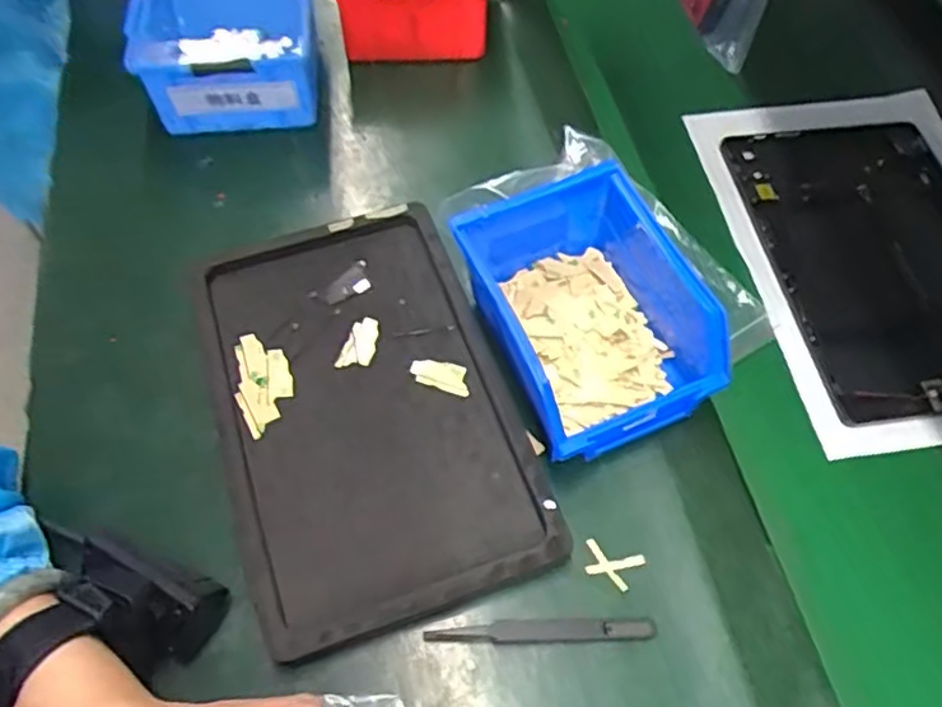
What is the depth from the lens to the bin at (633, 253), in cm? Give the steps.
Opposite edges: (541, 185), (658, 429)
True size across the view ≈ 15.6 cm
Size in the image = √((658 − 541)² + (429 − 185)²) = 271 px
Focal length ≈ 730 px
Depth = focal length × true size / size in the image = 730 × 15.6 / 271 = 42.0 cm
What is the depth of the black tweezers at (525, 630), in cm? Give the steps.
Opposite edges: (423, 634), (655, 628)
True size across the view ≈ 11.5 cm
Size in the image = √((655 − 423)² + (634 − 628)²) = 232 px
Depth = focal length × true size / size in the image = 730 × 11.5 / 232 = 36.2 cm
